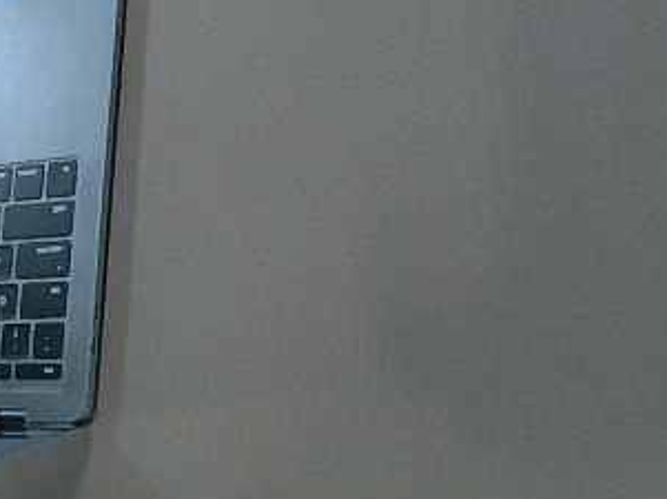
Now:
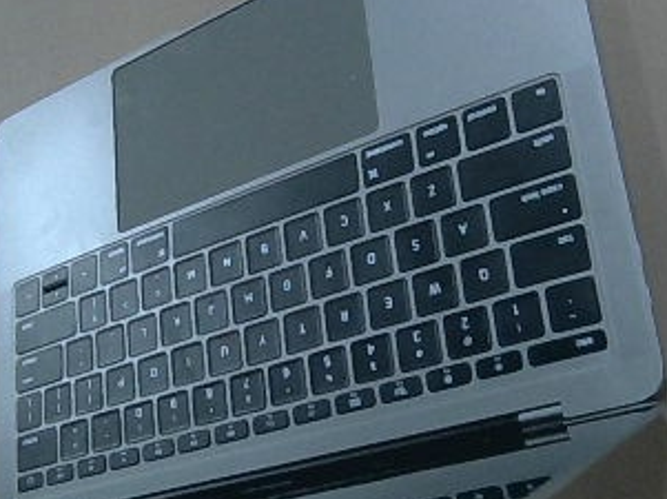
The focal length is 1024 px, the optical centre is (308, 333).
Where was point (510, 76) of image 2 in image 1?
[52, 148]
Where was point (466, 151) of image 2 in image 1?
[12, 200]
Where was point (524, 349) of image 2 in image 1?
[13, 364]
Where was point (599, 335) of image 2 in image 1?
[57, 368]
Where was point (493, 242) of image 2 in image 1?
[13, 278]
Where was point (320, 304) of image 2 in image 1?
out of view
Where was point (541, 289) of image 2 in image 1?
[33, 323]
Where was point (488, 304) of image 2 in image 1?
[1, 324]
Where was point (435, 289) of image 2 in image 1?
out of view
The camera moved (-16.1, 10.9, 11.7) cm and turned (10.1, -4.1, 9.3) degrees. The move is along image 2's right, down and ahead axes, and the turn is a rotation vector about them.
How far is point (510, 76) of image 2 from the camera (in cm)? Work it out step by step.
In image 1: (52, 148)
Lens distortion: small
Without the rotation = (52, 148) rotated by (-10.1, 4.1, -9.3) degrees = (120, 368)
Parallax in x = 120 - 510 = -390 px
Pixels from centre = 120 - 308 = -188 px
Depth = (focal length * move right - pixels from centre * move ahead) / parallax = (1024 * (-16.1) - (-188) * 11.7) / (-390) = (-16486.4 - (-2199.6)) / (-390) = -14286.8 / (-390) = 36.6 cm
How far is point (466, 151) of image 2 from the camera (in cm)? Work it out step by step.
In image 1: (12, 200)
Lens distortion: small
Without the rotation = (12, 200) rotated by (-10.1, 4.1, -9.3) degrees = (88, 424)
Parallax in x = 88 - 466 = -378 px
Pixels from centre = 88 - 308 = -220 px
Depth = (focal length * move right - pixels from centre * move ahead) / parallax = (1024 * (-16.1) - (-220) * 11.7) / (-378) = (-16486.4 - (-2574)) / (-378) = -13912.4 / (-378) = 36.8 cm
